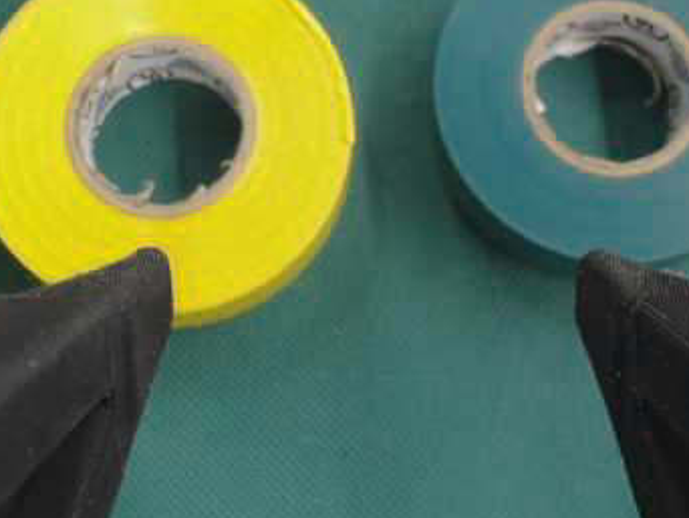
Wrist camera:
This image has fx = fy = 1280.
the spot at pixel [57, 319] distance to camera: 130 mm.
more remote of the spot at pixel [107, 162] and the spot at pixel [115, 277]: The spot at pixel [107, 162].
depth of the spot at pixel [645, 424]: 147 mm.
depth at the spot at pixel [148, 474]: 248 mm.
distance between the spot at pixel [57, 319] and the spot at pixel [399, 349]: 131 mm.
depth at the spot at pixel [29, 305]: 134 mm.
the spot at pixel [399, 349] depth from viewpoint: 254 mm.
